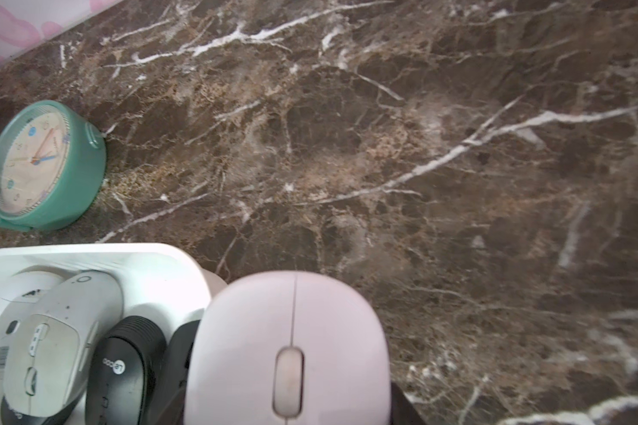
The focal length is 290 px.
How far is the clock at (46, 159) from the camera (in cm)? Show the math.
Actual span ≈ 12.3 cm
Opposite edges: (34, 229), (57, 102)
Span in pixels = √((57 − 34)² + (229 − 102)²) = 129 px
Distance = focal length × actual span / span in pixels = 290 × 12.3 / 129 = 27.7 cm
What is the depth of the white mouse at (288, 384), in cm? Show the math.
Actual span ≈ 5.6 cm
Opposite edges: (187, 384), (389, 384)
Span in pixels = 389 − 187 = 202 px
Distance = focal length × actual span / span in pixels = 290 × 5.6 / 202 = 8.0 cm
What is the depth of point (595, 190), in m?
0.178
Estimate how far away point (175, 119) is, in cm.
29.6
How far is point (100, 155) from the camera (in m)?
0.306
